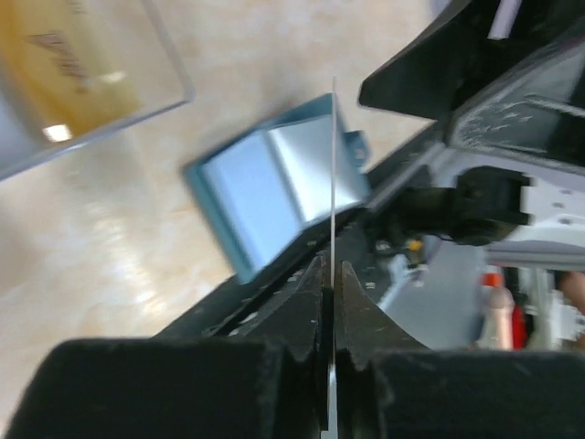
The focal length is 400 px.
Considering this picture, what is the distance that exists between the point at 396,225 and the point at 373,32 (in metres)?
0.242

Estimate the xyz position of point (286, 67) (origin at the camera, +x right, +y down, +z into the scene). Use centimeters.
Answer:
(-0.5, -14.1, 36.8)

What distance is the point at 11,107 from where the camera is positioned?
208 millimetres

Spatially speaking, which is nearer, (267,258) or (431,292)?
(267,258)

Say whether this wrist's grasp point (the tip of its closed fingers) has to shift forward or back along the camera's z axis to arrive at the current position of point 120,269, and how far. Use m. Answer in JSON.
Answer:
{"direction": "forward", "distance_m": 0.108}

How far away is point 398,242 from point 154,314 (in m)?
0.319

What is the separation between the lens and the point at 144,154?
0.269 meters

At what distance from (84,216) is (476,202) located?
37.3cm

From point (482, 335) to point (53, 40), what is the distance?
2.617 ft

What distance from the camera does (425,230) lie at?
1.618 ft

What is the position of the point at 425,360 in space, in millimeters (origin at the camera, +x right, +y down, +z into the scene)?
(11, 11, 31)

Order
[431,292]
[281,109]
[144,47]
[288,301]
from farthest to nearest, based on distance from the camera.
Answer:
[431,292] > [281,109] > [144,47] > [288,301]

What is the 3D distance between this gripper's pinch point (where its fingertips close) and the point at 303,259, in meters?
0.241

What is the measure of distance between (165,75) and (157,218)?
0.323ft

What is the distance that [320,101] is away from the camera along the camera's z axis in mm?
346

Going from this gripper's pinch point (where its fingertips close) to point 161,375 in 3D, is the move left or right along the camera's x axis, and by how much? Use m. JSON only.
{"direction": "left", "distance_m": 0.025}

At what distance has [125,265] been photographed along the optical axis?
0.850 feet

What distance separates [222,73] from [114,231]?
0.147 m

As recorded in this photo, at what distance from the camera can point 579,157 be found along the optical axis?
0.533 ft

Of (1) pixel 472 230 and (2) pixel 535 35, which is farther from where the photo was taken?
(1) pixel 472 230

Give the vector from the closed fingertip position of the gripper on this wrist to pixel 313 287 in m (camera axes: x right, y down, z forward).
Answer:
(-0.009, 0.000, -0.039)

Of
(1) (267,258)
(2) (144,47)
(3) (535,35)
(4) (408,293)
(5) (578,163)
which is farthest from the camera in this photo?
(4) (408,293)

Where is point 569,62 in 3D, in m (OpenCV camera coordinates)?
(0.107, -0.061, 0.142)

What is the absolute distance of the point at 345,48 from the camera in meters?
0.439

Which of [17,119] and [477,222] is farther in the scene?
[477,222]

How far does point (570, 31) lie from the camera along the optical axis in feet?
0.463

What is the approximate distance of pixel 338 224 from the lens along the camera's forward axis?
0.433 metres
